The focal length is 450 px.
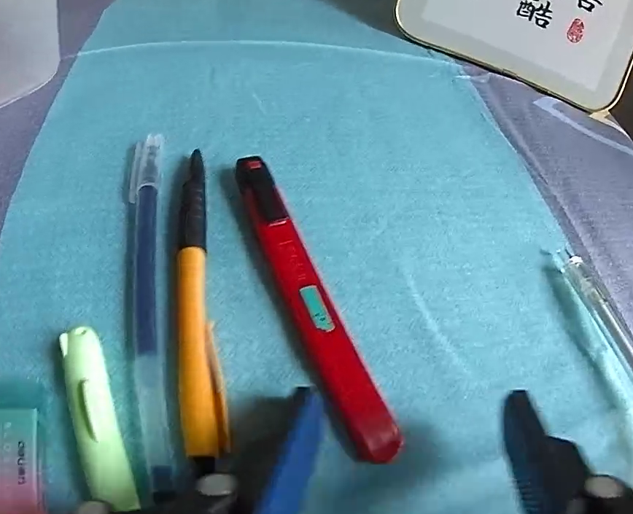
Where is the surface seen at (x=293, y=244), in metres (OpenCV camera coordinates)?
(-0.008, -0.004, 0.153)

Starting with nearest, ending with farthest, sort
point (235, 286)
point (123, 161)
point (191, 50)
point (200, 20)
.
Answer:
point (235, 286)
point (123, 161)
point (191, 50)
point (200, 20)

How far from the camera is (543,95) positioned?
0.951 feet

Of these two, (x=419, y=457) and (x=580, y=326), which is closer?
(x=419, y=457)

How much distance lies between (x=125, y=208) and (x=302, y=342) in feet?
0.28

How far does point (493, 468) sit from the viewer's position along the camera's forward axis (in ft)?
0.39

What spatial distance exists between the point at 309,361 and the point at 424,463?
0.05 meters

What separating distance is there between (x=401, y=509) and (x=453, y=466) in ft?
0.07

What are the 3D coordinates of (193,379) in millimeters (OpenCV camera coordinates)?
(-35, 33, 119)

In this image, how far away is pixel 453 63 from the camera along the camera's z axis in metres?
0.28

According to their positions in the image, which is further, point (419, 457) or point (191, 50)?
point (191, 50)

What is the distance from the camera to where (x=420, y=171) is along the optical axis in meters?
0.20

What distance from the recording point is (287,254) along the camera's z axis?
150 mm

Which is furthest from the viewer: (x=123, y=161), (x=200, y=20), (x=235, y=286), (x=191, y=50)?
(x=200, y=20)

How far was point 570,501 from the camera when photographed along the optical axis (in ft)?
0.21

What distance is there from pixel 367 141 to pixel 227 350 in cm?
12.4

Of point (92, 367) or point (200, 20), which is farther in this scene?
point (200, 20)

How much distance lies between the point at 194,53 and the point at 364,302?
180 millimetres

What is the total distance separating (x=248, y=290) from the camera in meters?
0.15

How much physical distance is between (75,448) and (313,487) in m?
0.07

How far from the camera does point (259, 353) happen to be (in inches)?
5.30

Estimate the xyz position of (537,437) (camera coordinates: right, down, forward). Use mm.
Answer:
(48, 40, 84)

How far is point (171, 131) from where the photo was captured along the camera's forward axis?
0.625 ft
